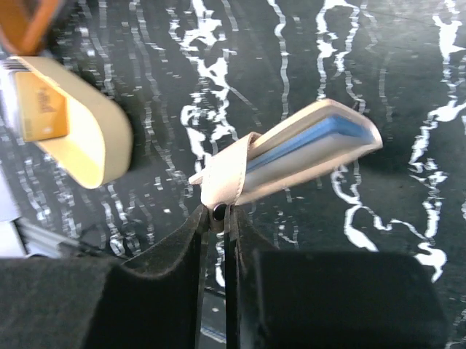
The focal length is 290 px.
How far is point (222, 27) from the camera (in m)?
0.220
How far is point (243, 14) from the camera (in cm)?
20.7
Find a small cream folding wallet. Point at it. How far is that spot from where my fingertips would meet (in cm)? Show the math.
Where the fingertips would meet: pixel (217, 209), depth ≈ 14.9 cm
Small cream folding wallet: pixel (325, 136), depth ≈ 13.9 cm
Forward = object depth - fingertip depth = 13.9 - 14.9 = -1.0 cm
Right of the fingertips ≈ 5.3 cm
Down from the fingertips ≈ -3.7 cm
Distance = √(forward² + right² + down²) = √((-1.0)² + 5.3² + (-3.7)²) = 6.5 cm
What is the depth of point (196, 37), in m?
0.235
